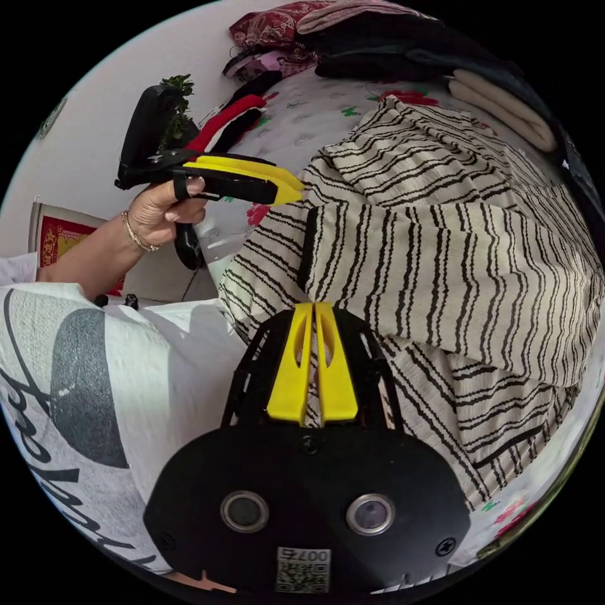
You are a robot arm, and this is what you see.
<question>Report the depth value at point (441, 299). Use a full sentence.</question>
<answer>The distance between the lens and point (441, 299) is 12 cm.</answer>
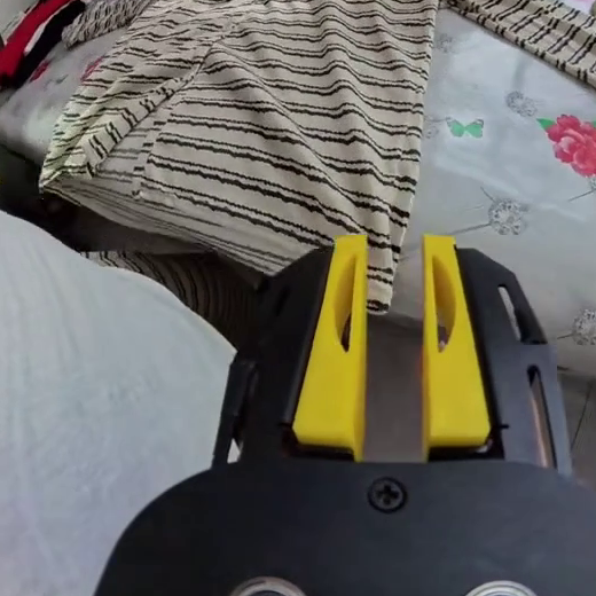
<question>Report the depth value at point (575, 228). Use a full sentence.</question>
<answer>The distance between the lens and point (575, 228) is 18 cm.</answer>
